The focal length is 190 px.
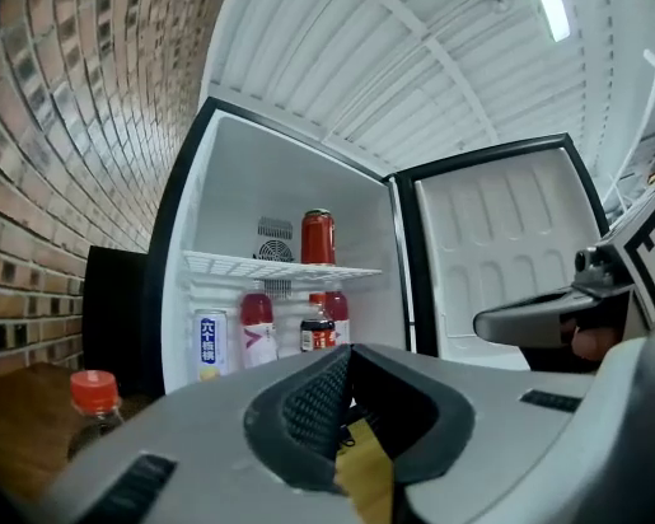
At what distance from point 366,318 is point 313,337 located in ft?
0.543

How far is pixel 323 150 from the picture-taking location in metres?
0.312

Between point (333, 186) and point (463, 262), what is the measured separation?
0.307 m

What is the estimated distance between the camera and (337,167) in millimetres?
341

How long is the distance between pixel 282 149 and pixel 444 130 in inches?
100.38

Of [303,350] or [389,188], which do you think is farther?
[389,188]

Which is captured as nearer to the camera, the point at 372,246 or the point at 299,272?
the point at 299,272

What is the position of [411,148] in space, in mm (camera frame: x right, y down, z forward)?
(1115, -1533, 2176)

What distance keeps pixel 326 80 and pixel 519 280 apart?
1998 millimetres

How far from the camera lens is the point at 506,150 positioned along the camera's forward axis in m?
0.251

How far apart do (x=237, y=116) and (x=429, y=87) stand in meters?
2.107

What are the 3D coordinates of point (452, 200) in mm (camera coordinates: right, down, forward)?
(247, -121, 323)

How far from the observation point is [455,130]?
1.750 m

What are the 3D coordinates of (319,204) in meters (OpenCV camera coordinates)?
(-0.020, -0.146, 0.471)

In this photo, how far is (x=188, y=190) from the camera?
0.182 m

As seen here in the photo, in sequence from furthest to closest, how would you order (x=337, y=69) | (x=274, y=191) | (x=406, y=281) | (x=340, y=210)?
(x=337, y=69) > (x=340, y=210) > (x=274, y=191) > (x=406, y=281)

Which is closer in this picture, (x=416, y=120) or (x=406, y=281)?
(x=406, y=281)

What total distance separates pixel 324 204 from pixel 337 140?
2056mm

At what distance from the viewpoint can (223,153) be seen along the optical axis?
10.75 inches

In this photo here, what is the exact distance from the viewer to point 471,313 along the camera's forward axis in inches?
11.21

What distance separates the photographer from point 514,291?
0.244 m

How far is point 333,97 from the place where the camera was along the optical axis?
148.0 centimetres

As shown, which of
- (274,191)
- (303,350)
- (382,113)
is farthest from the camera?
(382,113)
